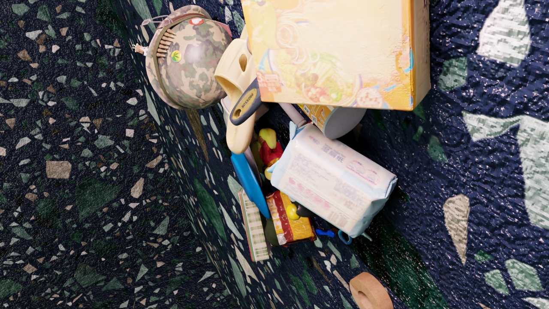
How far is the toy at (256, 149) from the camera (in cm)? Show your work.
Opposite edges: (253, 135), (263, 173)
True span ≈ 9.8 cm
Span in the image = √((263 - 253)² + (173 - 135)²) = 39 px
Focal length ≈ 390 px
Depth = focal length · true span / span in the image = 390 · 9.8 / 39 = 98.0 cm
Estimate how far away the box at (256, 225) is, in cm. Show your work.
Opposite edges: (242, 188), (258, 261)
True span ≈ 20.8 cm
Span in the image = √((258 - 242)² + (261 - 188)²) = 75 px
Depth = focal length · true span / span in the image = 390 · 20.8 / 75 = 108.2 cm
